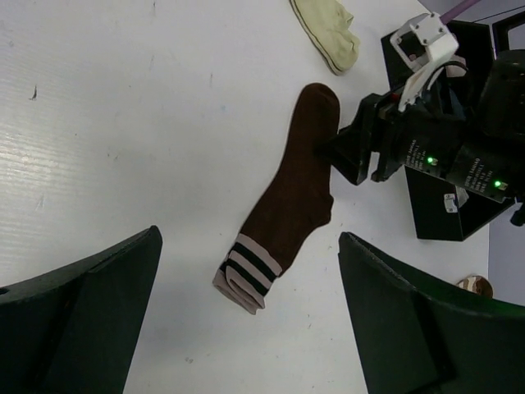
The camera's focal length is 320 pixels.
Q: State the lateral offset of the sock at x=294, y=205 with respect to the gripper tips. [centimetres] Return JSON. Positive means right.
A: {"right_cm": 4.5}
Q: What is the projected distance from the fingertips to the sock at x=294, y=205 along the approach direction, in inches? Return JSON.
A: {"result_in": 6.7}
